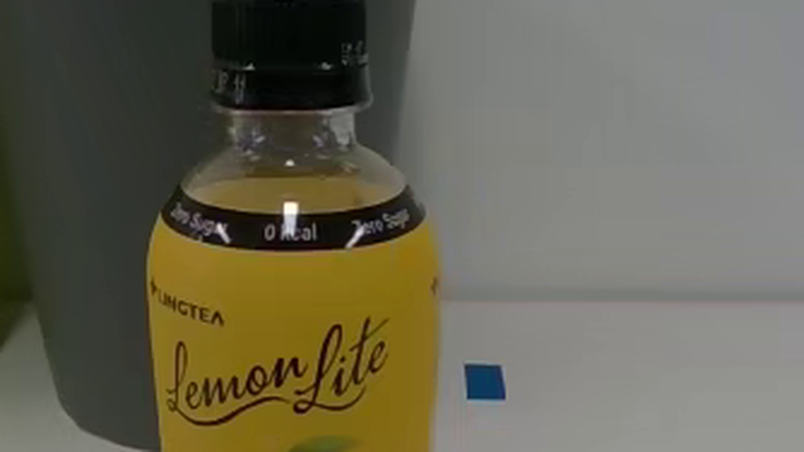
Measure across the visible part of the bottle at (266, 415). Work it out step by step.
True size ≈ 5.7 cm
Opposite edges: (160, 415), (432, 415)
Size in pixels = 432 − 160 = 272 px
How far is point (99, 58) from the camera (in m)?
0.329
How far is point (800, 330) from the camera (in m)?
0.519
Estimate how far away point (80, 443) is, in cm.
42.2
